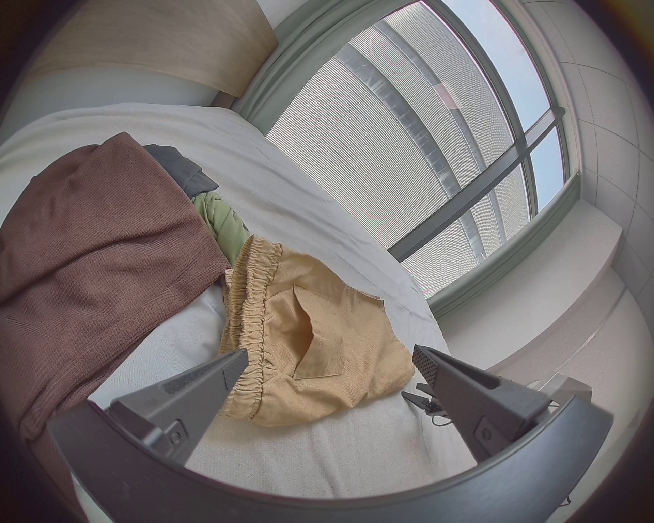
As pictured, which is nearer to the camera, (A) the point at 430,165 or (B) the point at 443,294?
(A) the point at 430,165

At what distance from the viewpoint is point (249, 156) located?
50.1 centimetres

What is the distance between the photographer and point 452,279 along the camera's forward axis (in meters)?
1.616

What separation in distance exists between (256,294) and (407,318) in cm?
68.9

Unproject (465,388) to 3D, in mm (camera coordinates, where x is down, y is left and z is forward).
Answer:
(47, -51, 46)

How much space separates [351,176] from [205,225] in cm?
112.9

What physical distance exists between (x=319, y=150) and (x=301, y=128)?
0.179 m

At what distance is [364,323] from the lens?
39.9cm

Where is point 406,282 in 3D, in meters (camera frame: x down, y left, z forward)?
(0.143, -0.539, 1.133)

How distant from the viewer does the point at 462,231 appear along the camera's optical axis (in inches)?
51.76

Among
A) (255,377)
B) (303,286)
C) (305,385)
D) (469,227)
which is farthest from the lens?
(469,227)

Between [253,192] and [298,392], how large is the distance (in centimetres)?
40.8

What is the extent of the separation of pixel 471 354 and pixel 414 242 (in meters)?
1.354

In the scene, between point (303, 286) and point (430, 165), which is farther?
point (430, 165)

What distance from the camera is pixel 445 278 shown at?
1.604 m

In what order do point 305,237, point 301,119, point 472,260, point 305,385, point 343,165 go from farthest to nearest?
point 472,260 → point 343,165 → point 301,119 → point 305,237 → point 305,385

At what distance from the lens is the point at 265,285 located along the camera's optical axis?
159 millimetres

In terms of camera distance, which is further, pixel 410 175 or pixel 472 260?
pixel 472 260

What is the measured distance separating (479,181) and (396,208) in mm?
782

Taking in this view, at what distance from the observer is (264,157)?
0.597 metres

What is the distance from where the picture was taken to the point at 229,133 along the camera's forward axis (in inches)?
19.78

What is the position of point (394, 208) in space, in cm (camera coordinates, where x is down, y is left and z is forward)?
(-41.4, -52.7, 129.1)

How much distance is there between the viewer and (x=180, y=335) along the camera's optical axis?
114 mm
